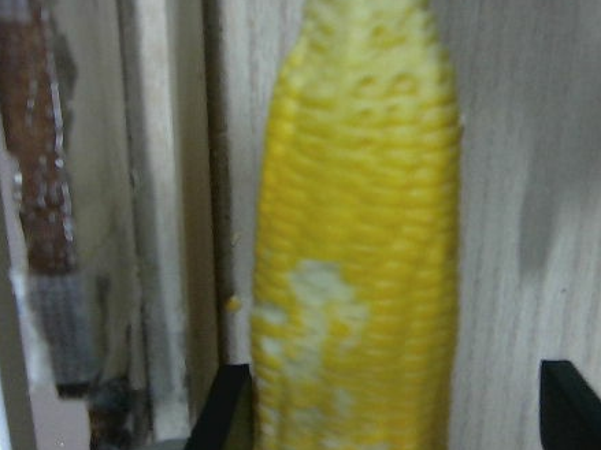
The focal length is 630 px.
The corn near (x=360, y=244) — how much sideways and how much up or down to line up? 1 cm left, 5 cm up
Checking: how far is the corn from my camera right now? 12 cm
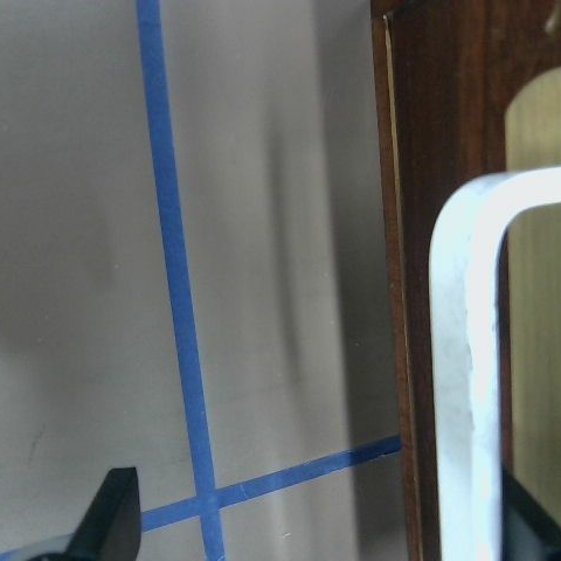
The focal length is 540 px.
The metal handle near (x=465, y=351) — how much sideways and how much up or down to line up? 4 cm right, 4 cm up
Checking: how far is the metal handle near (x=465, y=351) from my camera right now? 13 cm
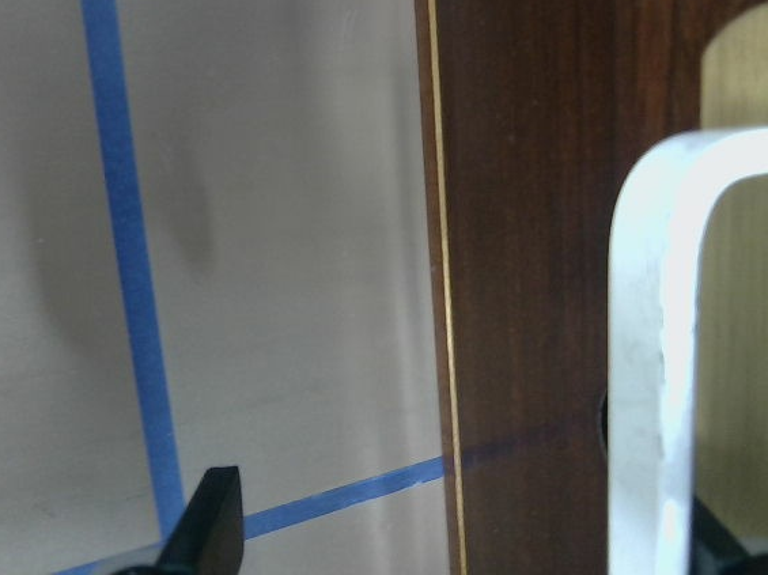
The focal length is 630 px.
The drawer near (x=538, y=234) — how much sideways and how much up or down to line up? 4 cm right, 6 cm up
Checking: how far is the drawer near (x=538, y=234) from my camera right now? 20 cm
